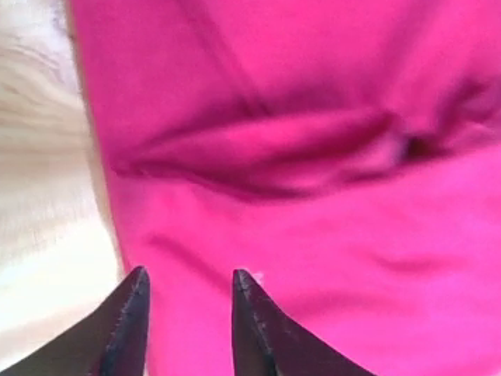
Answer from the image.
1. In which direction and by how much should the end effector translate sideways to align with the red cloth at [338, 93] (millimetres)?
Right by 54 millimetres.
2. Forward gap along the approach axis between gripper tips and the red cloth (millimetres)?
About 83 millimetres.
